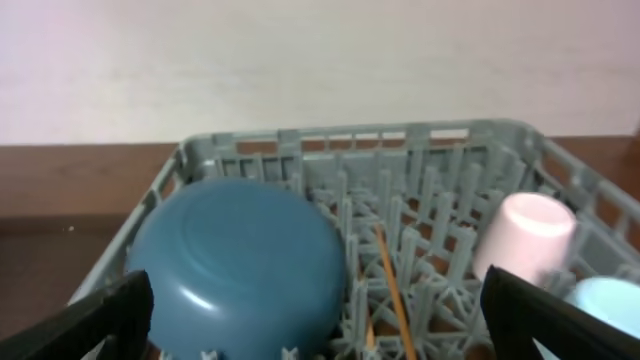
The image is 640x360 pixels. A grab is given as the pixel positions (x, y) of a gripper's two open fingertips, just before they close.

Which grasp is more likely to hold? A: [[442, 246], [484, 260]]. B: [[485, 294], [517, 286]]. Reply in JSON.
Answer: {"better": "A", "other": "misses"}

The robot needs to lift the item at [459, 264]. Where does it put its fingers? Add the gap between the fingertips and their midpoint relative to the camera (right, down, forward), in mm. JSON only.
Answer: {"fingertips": [[453, 239], [473, 268]], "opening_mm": 38, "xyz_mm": [140, 72, 309]}

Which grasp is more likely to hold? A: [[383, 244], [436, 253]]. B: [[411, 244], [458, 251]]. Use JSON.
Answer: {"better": "A", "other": "finger_hits_object"}

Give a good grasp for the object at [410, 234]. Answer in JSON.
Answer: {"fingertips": [[393, 245], [420, 266]]}

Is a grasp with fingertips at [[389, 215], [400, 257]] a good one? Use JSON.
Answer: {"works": false, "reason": "blocked"}

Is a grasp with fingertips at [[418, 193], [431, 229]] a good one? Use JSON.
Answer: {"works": false, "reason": "misses"}

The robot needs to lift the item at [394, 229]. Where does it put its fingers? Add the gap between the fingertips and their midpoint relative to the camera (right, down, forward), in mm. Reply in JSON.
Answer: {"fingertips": [[381, 223], [408, 225]], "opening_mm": 32, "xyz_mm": [94, 56, 392]}

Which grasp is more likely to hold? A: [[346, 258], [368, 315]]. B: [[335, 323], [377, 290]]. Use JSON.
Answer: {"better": "B", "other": "blocked"}

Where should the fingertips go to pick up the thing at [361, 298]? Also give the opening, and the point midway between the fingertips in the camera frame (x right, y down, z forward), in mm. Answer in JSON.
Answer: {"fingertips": [[364, 273], [372, 339]], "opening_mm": 66, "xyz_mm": [44, 108, 279]}

